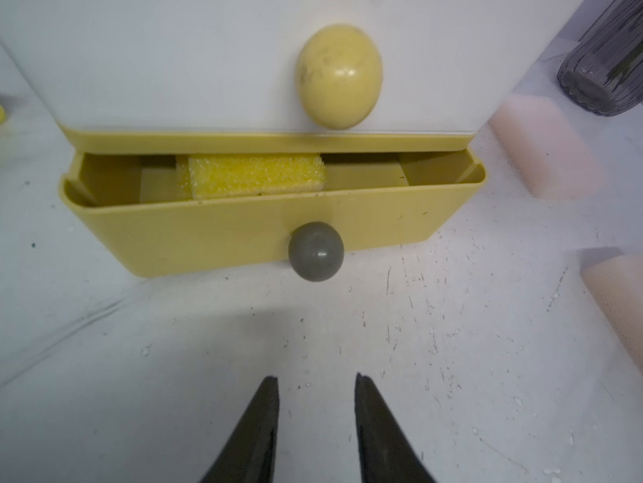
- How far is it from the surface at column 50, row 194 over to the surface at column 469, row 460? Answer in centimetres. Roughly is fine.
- 28 centimeters.
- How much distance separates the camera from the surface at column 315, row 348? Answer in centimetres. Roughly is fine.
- 15 centimeters.
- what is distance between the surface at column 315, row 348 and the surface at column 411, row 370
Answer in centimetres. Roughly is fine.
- 6 centimeters.
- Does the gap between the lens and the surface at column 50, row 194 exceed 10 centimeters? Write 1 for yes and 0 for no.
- 1
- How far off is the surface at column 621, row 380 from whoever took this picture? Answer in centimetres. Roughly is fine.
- 18 centimeters.
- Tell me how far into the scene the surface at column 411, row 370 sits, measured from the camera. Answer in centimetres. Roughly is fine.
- 16 centimeters.
